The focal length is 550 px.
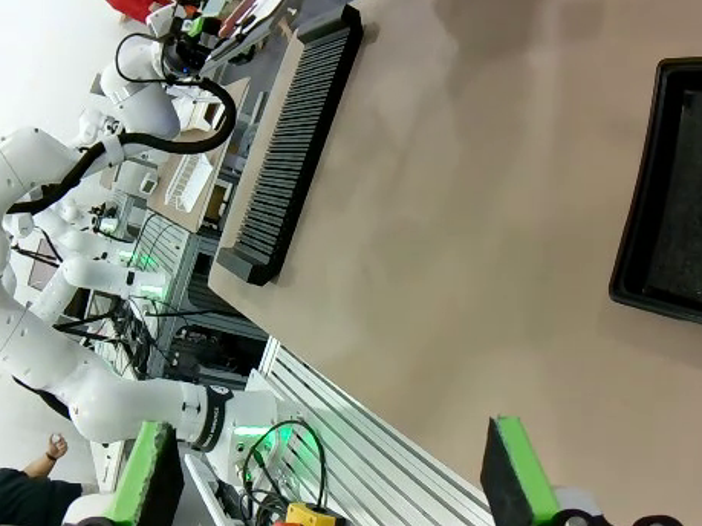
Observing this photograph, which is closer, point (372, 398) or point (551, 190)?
point (551, 190)

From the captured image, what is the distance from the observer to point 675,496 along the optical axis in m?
0.296

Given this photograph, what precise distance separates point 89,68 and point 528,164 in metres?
4.927

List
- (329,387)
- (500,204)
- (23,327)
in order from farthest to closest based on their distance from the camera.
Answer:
(329,387), (23,327), (500,204)

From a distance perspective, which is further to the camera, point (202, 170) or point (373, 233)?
point (202, 170)

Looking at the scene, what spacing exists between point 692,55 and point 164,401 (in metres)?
0.919

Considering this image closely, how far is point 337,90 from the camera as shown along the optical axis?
33.65 inches

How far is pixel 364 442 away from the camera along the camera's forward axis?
2.689 feet

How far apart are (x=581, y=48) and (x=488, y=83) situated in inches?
4.90

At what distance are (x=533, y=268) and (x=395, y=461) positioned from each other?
416mm

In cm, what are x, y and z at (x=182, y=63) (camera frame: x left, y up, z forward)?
(26.0, 31.5, 79.6)

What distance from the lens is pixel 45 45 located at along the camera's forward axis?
4069mm

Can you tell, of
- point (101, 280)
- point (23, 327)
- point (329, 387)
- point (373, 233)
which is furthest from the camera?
point (101, 280)

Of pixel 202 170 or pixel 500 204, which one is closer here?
pixel 500 204

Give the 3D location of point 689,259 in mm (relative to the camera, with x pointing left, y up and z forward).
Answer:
(-231, 4, 327)

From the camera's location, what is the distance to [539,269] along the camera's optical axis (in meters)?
0.454

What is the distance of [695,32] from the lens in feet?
1.187

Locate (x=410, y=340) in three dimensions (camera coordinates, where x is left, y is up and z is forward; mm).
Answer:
(-63, -81, 570)

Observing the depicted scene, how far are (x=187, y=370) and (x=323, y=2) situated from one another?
2.555 m

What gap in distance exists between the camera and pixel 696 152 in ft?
1.109

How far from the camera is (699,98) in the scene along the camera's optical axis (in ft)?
1.119

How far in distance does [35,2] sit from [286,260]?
182.24 inches

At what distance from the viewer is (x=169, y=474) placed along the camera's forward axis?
0.457ft
